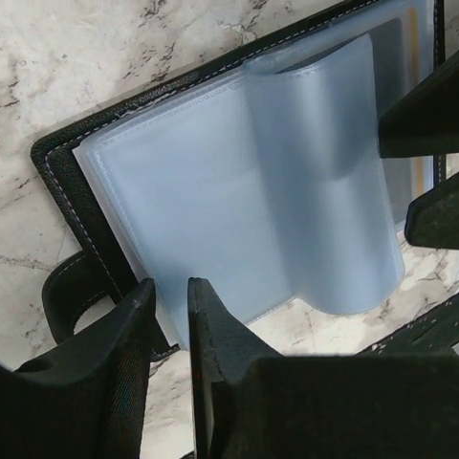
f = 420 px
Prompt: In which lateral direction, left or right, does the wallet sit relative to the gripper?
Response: Measured against the claw, the wallet lies left.

